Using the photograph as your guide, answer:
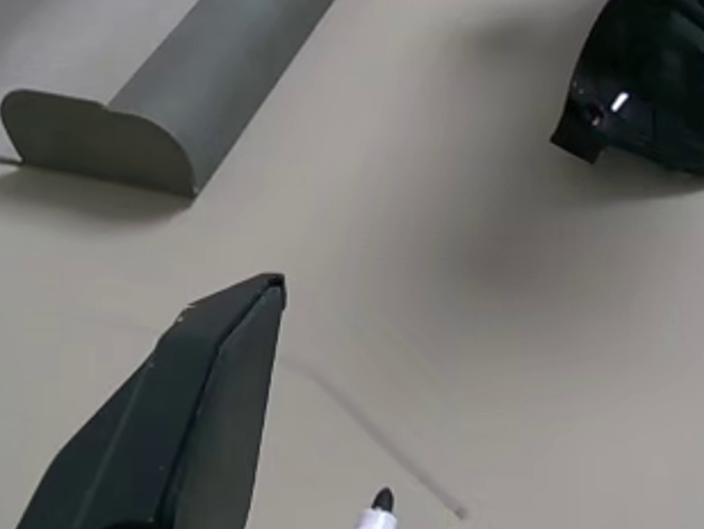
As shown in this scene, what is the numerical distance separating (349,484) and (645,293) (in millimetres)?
87

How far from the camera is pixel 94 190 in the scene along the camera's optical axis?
26.6 centimetres

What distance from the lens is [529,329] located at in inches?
8.45

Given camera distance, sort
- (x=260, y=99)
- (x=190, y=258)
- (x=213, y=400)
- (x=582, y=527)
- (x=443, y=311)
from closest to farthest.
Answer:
(x=213, y=400), (x=582, y=527), (x=443, y=311), (x=190, y=258), (x=260, y=99)

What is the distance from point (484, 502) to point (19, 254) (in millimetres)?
144

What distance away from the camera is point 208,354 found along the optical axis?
0.330 ft

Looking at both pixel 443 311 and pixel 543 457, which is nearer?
pixel 543 457

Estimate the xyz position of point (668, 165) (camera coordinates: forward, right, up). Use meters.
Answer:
(0.240, 0.087, 0.027)

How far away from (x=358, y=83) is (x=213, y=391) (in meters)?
0.204

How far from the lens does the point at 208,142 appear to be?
256 mm

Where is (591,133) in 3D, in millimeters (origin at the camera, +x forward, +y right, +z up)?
(233, 63, 35)

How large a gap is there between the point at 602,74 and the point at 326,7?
11.2 centimetres

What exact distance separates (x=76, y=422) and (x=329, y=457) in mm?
60

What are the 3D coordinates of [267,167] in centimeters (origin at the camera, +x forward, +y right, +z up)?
(26.5, -2.4, 2.8)

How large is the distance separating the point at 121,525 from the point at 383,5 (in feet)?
0.862

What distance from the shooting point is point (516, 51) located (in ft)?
0.947

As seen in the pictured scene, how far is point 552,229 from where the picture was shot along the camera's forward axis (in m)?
0.235

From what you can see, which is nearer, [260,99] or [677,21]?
[677,21]

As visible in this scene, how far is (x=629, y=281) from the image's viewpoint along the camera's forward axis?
0.220m

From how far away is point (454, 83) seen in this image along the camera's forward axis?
0.281 m

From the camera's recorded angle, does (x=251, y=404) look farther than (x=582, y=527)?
No

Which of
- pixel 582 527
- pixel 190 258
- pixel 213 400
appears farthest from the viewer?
pixel 190 258

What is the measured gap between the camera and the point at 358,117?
0.904ft
